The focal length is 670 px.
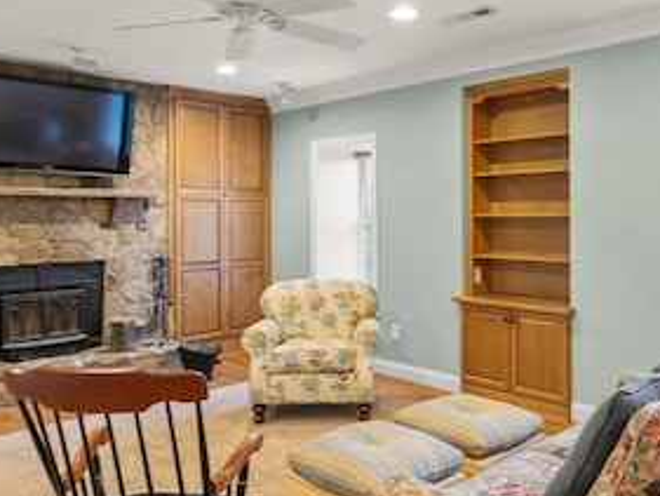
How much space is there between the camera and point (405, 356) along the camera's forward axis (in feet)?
18.6

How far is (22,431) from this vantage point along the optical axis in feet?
14.8

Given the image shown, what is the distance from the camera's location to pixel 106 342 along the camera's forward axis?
5800 mm

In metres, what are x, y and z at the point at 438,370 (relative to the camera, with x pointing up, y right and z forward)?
(-0.98, 0.88, 5.38)

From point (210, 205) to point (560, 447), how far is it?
462cm

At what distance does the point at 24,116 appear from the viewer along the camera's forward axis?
5.23m

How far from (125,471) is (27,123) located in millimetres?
2894

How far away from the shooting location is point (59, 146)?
5.42m

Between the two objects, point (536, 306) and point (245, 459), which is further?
point (536, 306)

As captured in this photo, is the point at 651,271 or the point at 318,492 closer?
the point at 318,492

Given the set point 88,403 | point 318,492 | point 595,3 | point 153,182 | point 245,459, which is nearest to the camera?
point 88,403

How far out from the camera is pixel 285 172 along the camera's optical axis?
6.84 m

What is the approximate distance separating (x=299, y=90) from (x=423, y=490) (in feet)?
16.8

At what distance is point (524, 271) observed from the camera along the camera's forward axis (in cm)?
503

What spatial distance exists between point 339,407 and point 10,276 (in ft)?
9.14

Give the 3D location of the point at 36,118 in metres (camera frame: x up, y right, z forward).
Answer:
(1.00, -2.23, 5.28)

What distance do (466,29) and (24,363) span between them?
411 centimetres

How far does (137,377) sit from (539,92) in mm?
3966

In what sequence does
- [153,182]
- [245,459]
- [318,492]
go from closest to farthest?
[245,459], [318,492], [153,182]

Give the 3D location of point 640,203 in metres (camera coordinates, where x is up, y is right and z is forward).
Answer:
(0.28, 1.92, 4.01)

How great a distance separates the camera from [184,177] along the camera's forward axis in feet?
21.0

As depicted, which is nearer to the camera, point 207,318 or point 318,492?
point 318,492

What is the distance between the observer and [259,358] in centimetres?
469
